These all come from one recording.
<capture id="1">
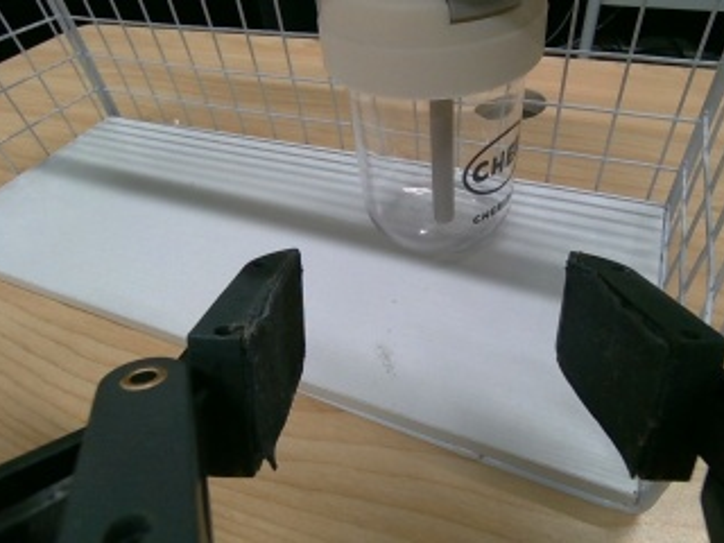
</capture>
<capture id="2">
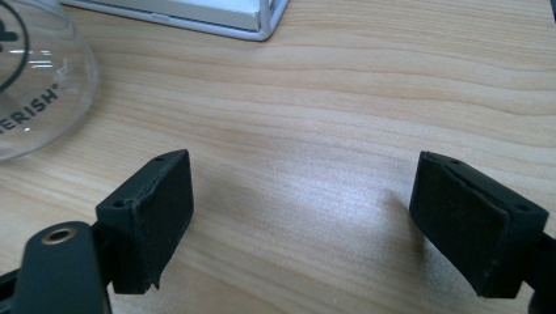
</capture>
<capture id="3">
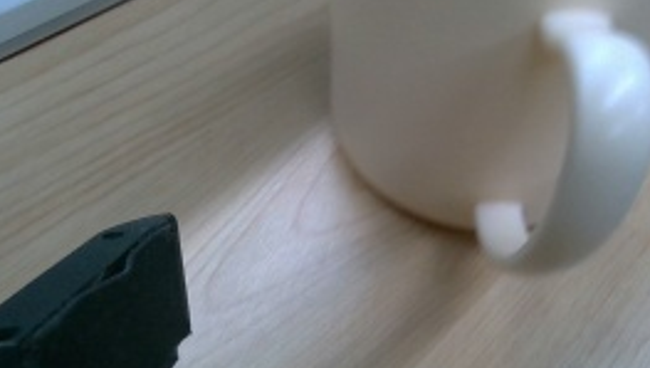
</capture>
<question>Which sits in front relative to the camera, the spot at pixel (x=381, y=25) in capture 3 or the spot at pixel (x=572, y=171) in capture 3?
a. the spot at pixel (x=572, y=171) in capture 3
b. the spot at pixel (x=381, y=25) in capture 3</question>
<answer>a</answer>
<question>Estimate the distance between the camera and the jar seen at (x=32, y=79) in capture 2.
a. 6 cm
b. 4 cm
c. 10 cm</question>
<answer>c</answer>
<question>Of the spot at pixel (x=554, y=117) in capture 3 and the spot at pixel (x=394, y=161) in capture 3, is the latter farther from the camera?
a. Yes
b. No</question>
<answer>a</answer>
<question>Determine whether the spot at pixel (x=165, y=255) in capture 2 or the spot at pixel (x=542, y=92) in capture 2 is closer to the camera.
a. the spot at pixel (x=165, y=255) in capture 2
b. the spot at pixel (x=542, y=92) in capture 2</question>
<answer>a</answer>
